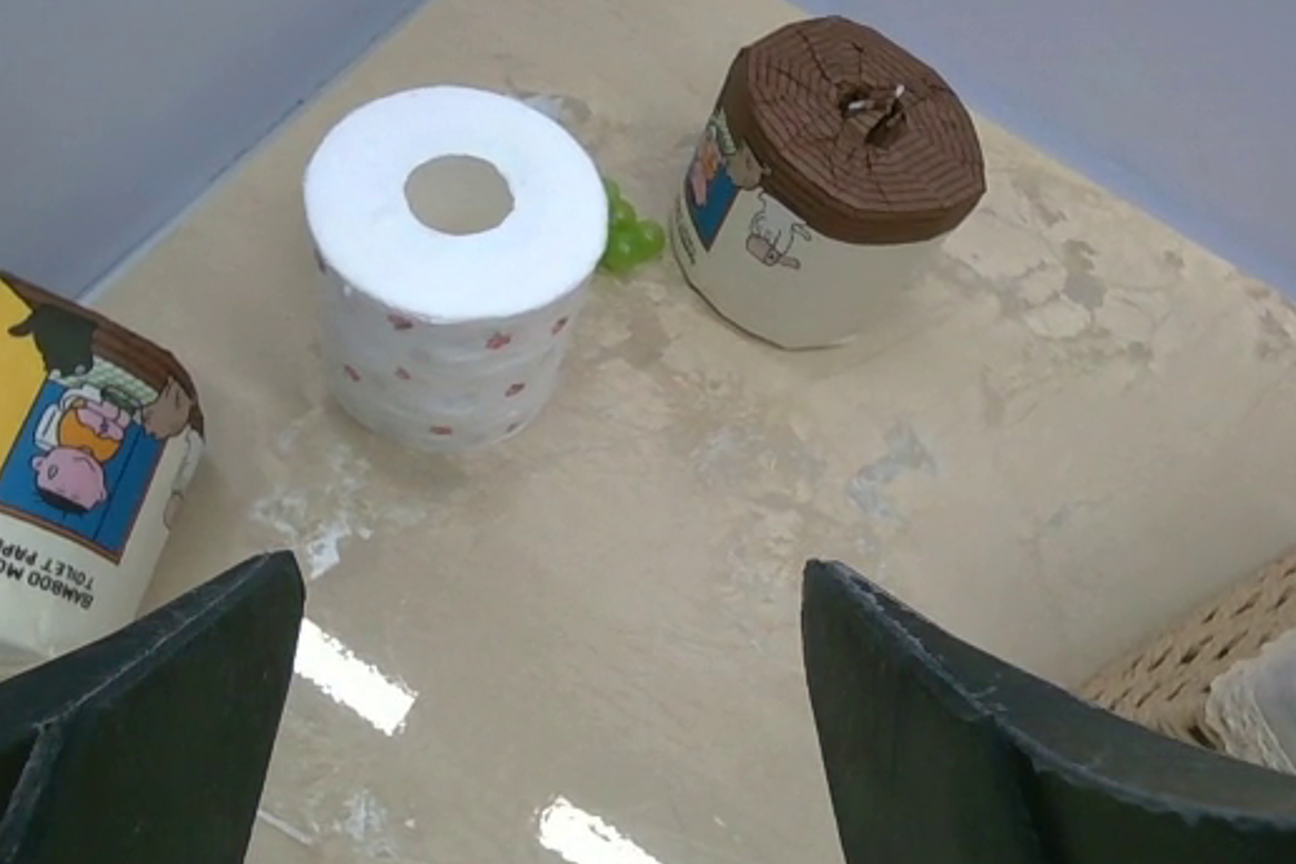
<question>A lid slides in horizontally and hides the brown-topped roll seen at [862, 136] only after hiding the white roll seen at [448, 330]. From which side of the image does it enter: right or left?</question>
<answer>Left</answer>
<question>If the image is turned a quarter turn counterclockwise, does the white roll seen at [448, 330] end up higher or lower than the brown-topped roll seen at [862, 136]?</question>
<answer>Lower</answer>
